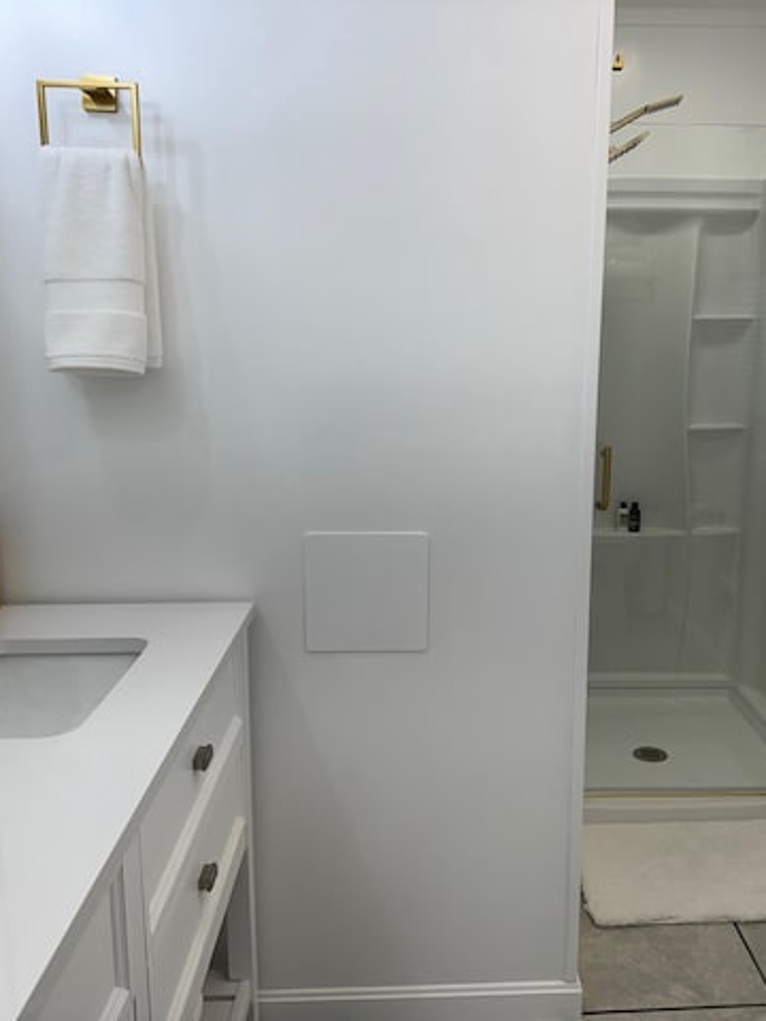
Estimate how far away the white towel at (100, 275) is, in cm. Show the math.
Edges: (99, 147), (104, 371)
Real span: about 37.4 cm
Apparent span = sqrt((104 - 99)^2 + (371 - 147)^2) = 224 px
Focal length: about 890 px
Distance = focal length * real span / apparent span = 890 * 37.4 / 224 = 148.6 cm
